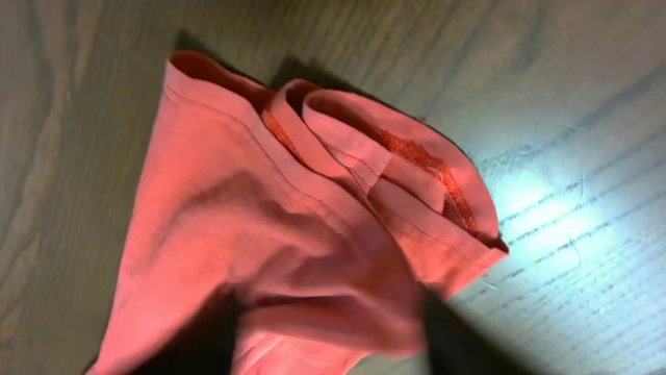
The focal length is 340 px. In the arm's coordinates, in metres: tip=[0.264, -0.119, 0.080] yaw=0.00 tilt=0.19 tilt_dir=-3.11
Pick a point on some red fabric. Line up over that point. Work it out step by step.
Red fabric: at (313, 204)
Spot straight below the gripper: (360, 196)
Offset right in the picture ~ -0.022 m
Offset up in the picture ~ -0.005 m
Picture right, in the arm's axes = (cos(yaw), sin(yaw)) = (cos(0.00), sin(0.00)) = (1.000, 0.000)
Picture up, in the arm's axes = (-sin(yaw), cos(yaw)) = (0.000, 1.000)
Move = offset right * picture right + offset up * picture up = -0.022 * (1.000, 0.000) + (-0.005) * (0.000, 1.000) = (-0.022, -0.005) m
Target = tip + move = (0.264, -0.119) + (-0.022, -0.005) = (0.242, -0.124) m
Distance to move = sqrt((-0.022)**2 + (-0.005)**2) = 0.023 m
Lined up before the move (within 0.02 m)? 0.023 >= 0.02, so no
